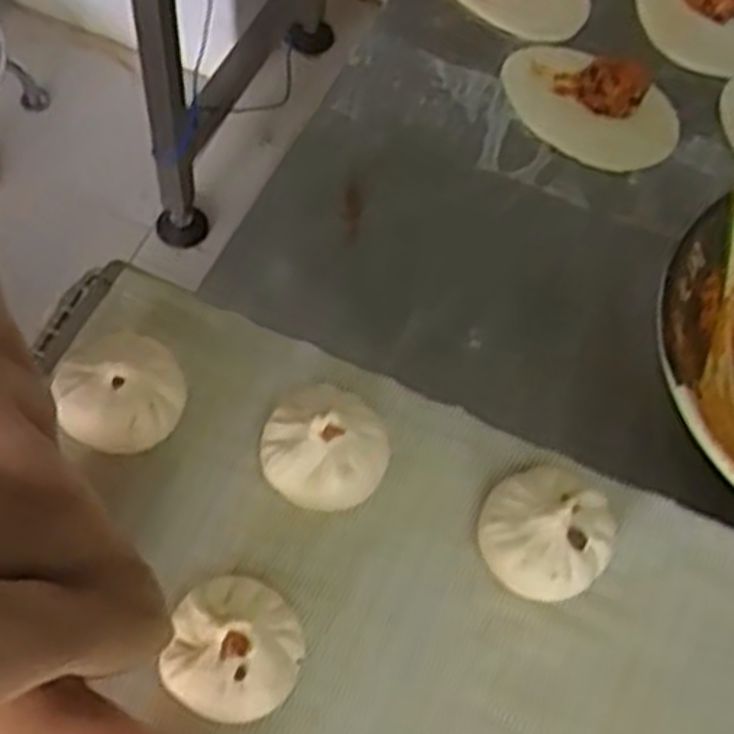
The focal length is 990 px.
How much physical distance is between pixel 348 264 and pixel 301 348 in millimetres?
121

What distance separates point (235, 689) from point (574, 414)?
0.854 feet

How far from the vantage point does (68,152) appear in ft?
4.754

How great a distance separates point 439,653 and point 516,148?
1.083 ft

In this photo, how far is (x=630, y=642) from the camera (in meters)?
0.410

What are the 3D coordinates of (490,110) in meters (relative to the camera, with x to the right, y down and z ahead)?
(0.074, -0.154, 0.619)

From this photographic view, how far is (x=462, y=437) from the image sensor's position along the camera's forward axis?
0.454 metres

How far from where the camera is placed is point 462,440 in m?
0.454

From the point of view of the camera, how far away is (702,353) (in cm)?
50.6

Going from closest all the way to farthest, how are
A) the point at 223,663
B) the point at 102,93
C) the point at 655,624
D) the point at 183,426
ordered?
1. the point at 223,663
2. the point at 655,624
3. the point at 183,426
4. the point at 102,93

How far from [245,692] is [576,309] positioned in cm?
30.2

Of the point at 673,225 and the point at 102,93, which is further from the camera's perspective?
the point at 102,93

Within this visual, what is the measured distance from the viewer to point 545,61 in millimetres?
641

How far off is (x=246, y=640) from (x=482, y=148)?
362 mm

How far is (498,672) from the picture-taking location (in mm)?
406

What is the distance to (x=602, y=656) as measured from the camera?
0.408 m

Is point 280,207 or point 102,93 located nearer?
point 280,207

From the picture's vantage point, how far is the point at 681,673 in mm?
404

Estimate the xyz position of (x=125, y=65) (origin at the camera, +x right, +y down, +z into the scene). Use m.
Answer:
(-0.356, -0.437, 1.470)

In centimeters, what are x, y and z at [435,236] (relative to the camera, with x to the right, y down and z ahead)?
(3.9, -7.4, 58.2)

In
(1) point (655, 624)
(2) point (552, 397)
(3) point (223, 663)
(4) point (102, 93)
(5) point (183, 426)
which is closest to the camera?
(3) point (223, 663)

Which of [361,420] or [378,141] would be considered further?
[378,141]

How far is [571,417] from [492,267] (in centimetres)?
9.9
